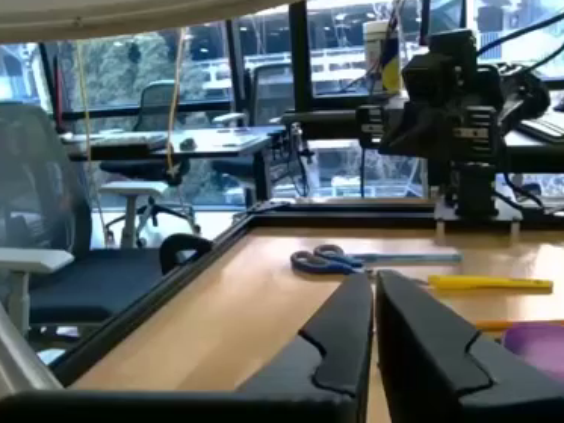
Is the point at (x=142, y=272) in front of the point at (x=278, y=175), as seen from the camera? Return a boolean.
True
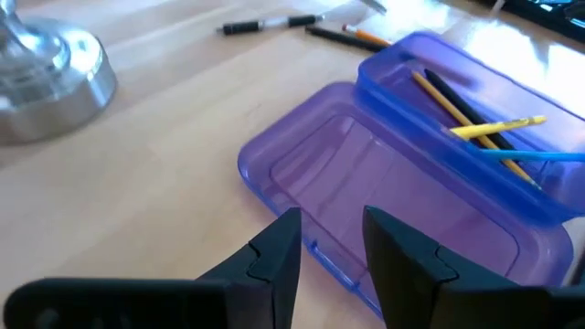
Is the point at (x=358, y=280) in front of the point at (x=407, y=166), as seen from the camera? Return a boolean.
True
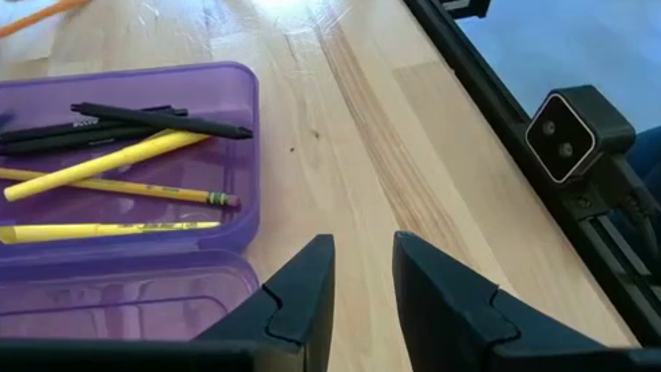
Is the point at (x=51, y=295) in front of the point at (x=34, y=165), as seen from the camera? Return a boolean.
True
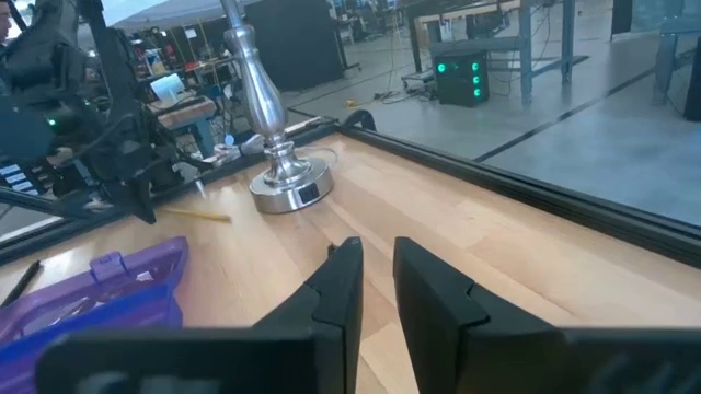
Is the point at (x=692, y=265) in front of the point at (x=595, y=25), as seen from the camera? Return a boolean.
True
